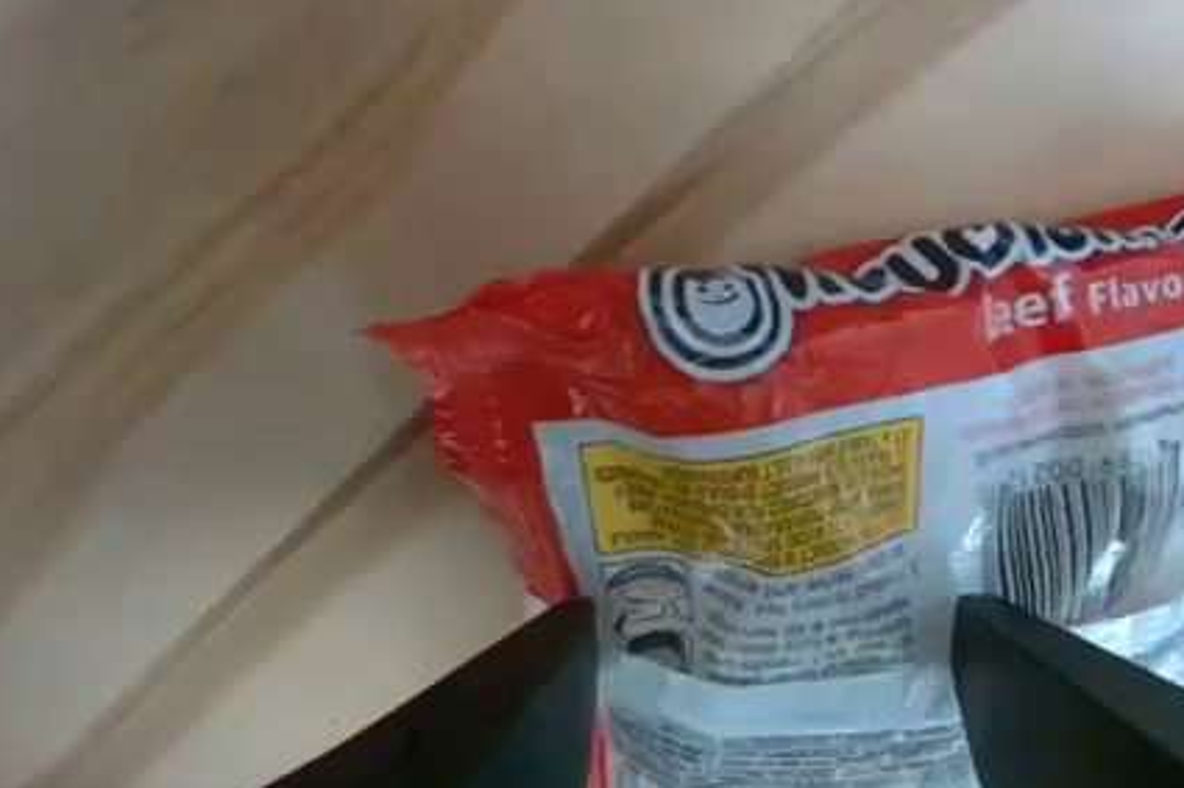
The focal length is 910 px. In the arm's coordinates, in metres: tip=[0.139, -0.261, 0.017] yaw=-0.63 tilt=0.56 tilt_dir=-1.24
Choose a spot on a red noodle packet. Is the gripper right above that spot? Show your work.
Red noodle packet: pixel (929, 391)
Spot straight below the gripper: (791, 639)
Error right in the picture ≈ 0.018 m
Error up in the picture ≈ 0.028 m
Picture right, in the arm's axes = (cos(yaw), sin(yaw)) = (cos(-0.63), sin(-0.63)) = (0.808, -0.589)
Picture up, in the arm's axes = (-sin(yaw), cos(yaw)) = (0.589, 0.808)
Move = error right × picture right + error up × picture up = 0.018 × (0.808, -0.589) + 0.028 × (0.589, 0.808) = (0.031, 0.012) m
New position = tip + move = (0.139, -0.261) + (0.031, 0.012) = (0.170, -0.249) m
Distance to move = √(0.031² + 0.012²) = 0.033 m
Lined up (within 0.02 m)? 0.033 ≥ 0.02, so no
